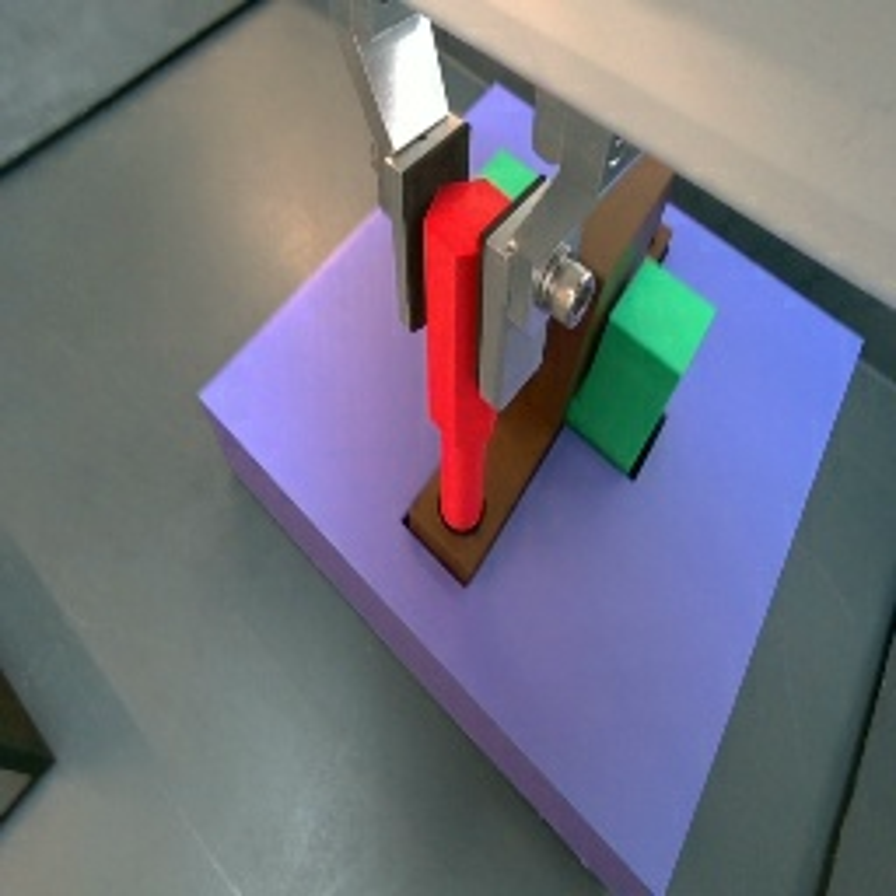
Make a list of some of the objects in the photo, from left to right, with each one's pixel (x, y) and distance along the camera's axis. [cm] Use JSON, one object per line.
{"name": "green block", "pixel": [502, 169], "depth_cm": 22.1}
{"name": "purple board", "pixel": [600, 652], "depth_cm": 20.7}
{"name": "brown block", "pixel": [628, 225], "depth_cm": 18.0}
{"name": "green block", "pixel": [659, 323], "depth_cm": 19.9}

